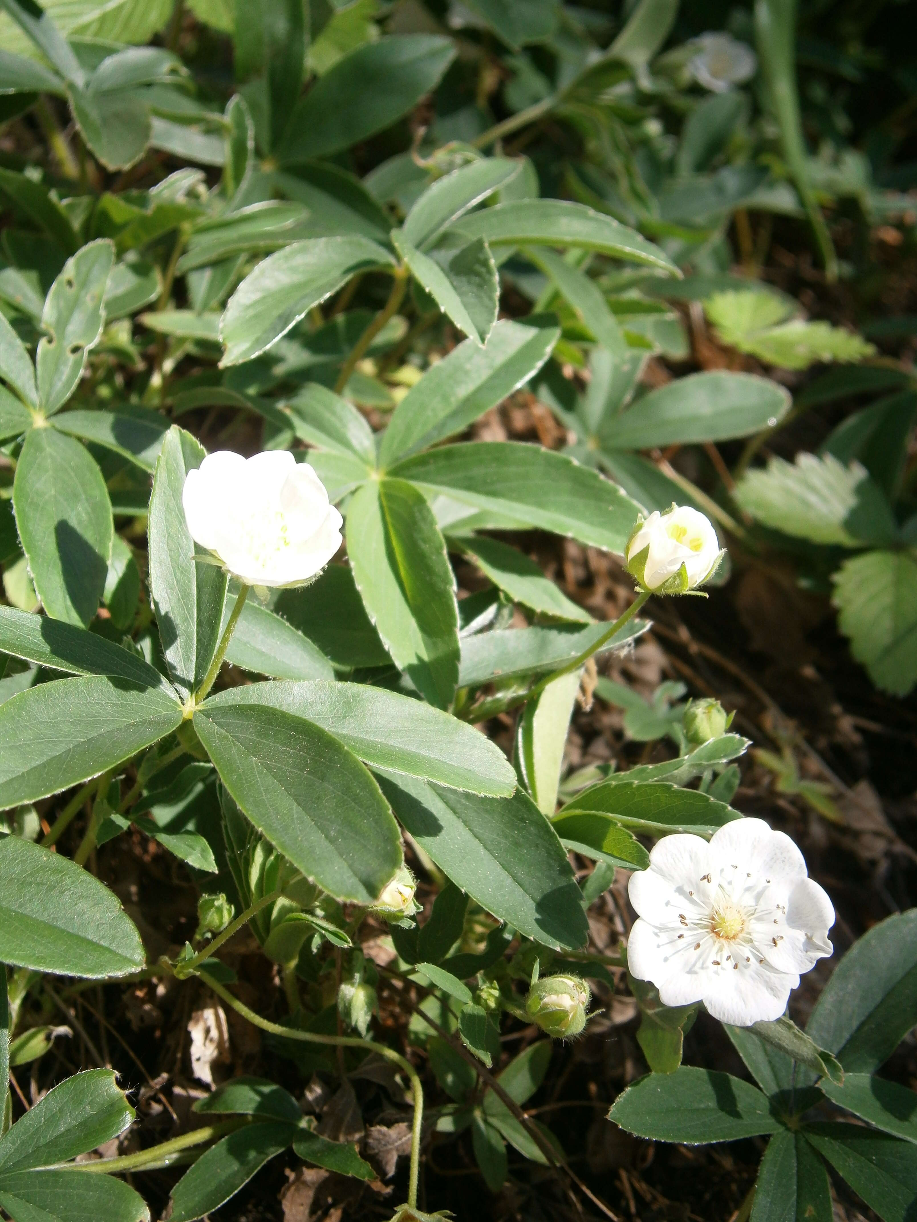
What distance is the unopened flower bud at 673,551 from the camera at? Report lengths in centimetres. 17.0
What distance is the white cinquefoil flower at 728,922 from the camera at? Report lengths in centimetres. 17.7
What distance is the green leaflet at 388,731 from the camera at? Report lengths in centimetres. 16.4
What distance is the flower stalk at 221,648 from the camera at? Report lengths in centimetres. 16.3
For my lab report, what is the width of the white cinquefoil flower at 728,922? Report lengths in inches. 1.0
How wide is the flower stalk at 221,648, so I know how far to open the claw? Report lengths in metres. 0.001
